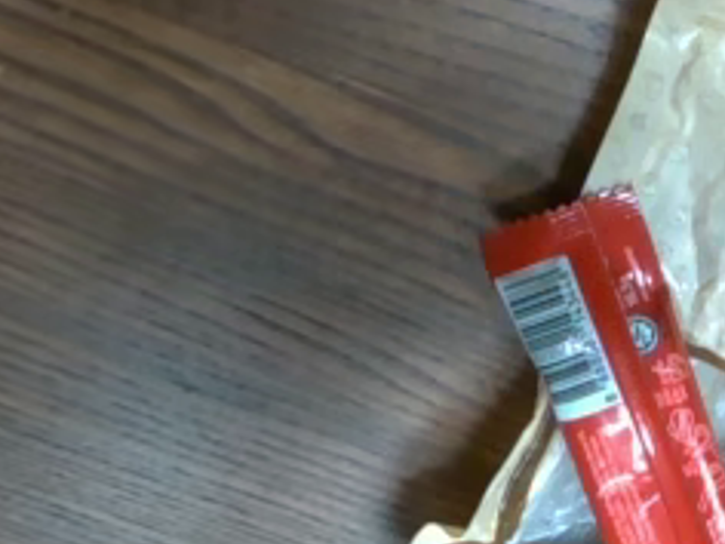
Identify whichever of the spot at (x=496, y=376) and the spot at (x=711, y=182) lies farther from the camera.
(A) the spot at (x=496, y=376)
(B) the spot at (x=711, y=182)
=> (A) the spot at (x=496, y=376)
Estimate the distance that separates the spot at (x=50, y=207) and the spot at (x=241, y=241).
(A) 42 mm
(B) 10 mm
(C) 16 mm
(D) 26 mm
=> (A) 42 mm
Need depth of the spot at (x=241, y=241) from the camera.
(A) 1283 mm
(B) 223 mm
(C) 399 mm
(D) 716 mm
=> (B) 223 mm
